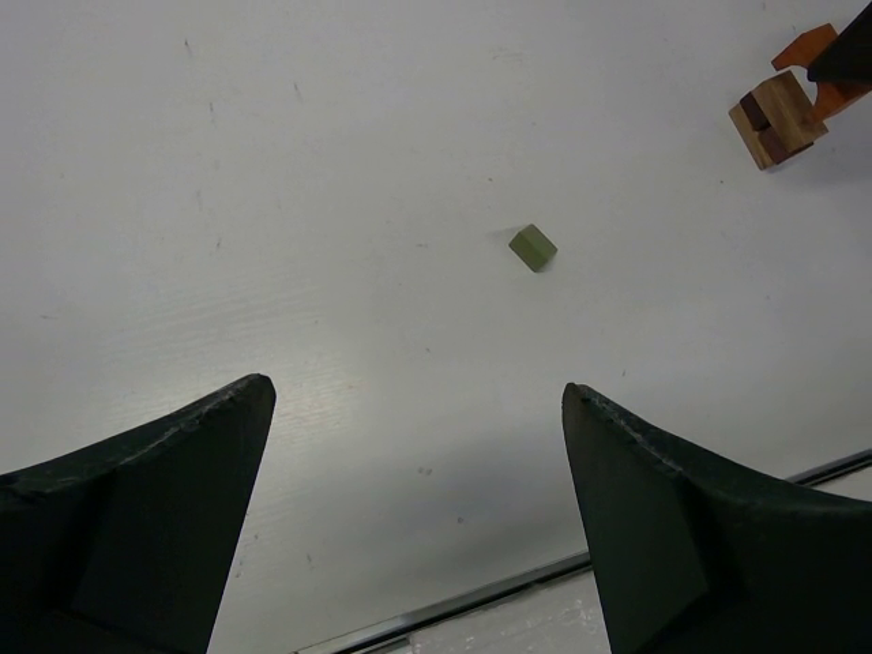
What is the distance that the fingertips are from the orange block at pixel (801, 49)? 426 millimetres
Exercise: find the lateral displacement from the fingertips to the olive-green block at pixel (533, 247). 77 millimetres right
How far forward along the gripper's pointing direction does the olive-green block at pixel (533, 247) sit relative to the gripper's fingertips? 220 millimetres
